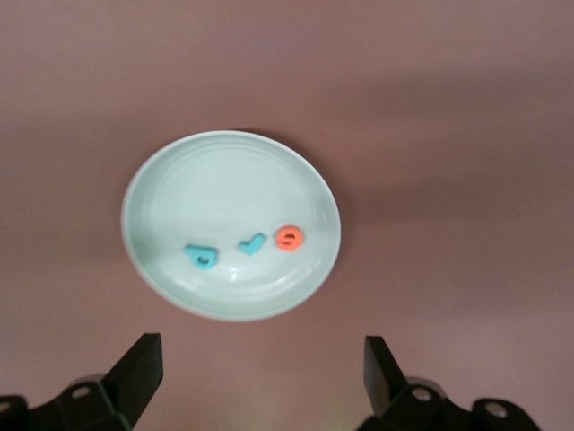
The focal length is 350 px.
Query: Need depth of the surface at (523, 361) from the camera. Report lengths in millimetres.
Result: Roughly 438 mm.
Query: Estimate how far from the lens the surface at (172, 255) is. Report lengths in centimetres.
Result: Roughly 35.2 cm.
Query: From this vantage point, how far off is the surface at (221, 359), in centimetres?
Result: Roughly 42.9 cm.
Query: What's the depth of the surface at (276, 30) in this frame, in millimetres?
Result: Roughly 268 mm.
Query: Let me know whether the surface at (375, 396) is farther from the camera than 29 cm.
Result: Nope.
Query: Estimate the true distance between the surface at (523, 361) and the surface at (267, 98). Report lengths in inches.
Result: Roughly 17.7 in.
